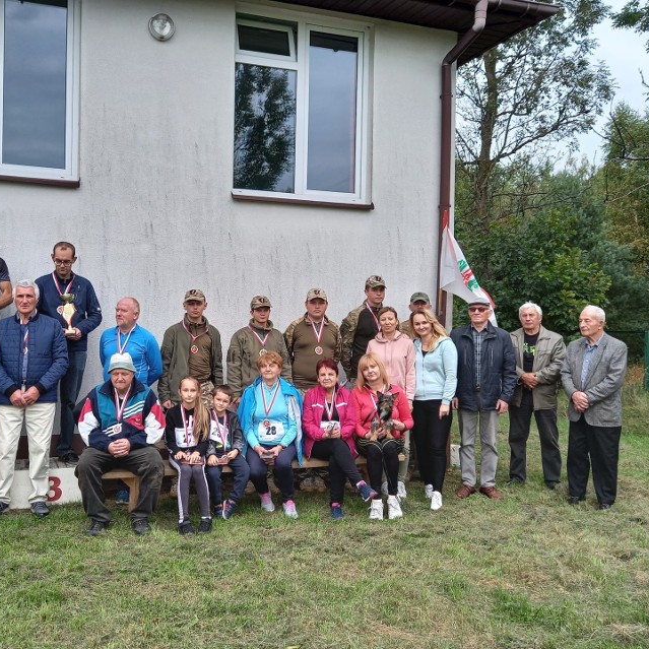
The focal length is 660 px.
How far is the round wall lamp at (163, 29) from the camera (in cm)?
644.5
